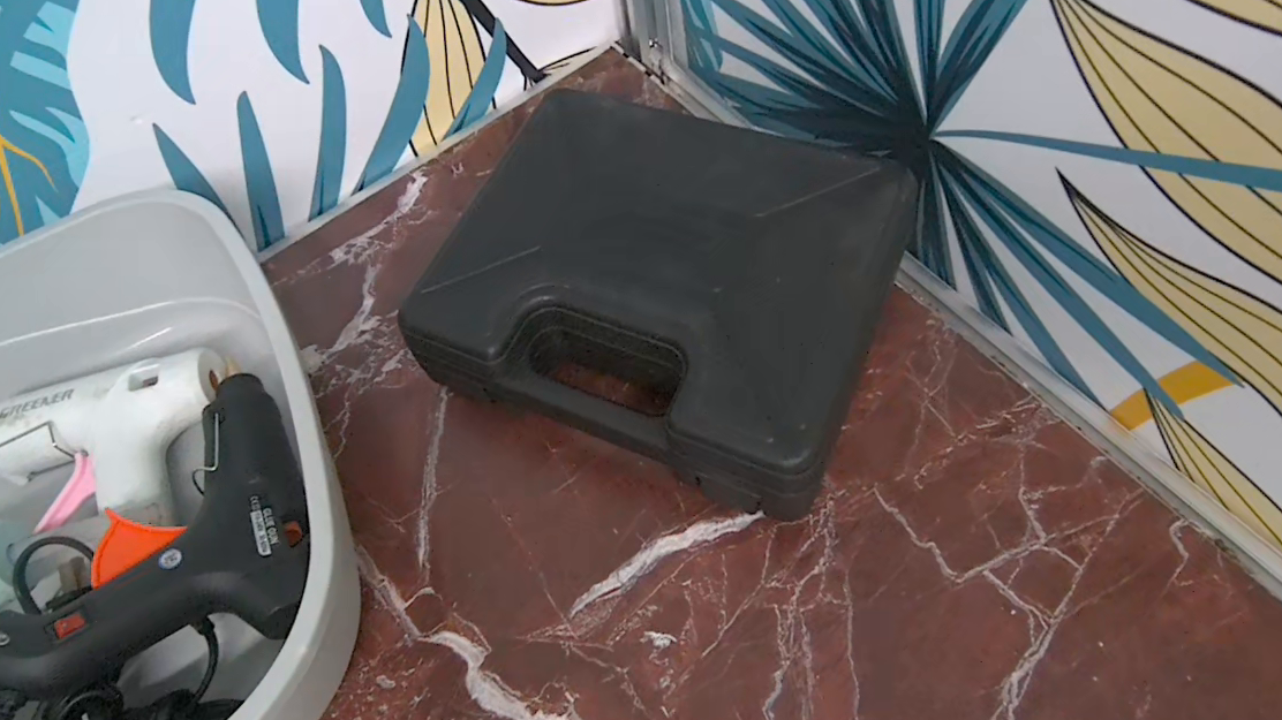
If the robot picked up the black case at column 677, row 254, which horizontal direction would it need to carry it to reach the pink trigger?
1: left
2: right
1
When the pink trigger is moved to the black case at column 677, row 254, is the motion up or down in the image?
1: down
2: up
2
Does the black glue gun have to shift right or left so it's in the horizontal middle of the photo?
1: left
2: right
2
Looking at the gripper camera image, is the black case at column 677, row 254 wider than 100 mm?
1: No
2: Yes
2
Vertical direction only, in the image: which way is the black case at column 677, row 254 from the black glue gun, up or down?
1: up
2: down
1
